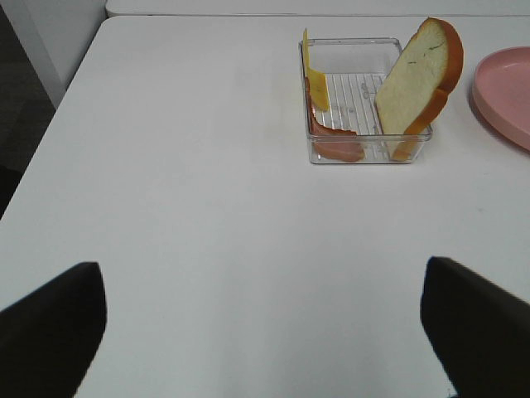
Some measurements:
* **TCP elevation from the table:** 9.4 in
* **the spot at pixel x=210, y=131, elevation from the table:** 0.0 in
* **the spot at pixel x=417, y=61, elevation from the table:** 3.6 in
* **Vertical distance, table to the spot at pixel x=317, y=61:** 0.7 in
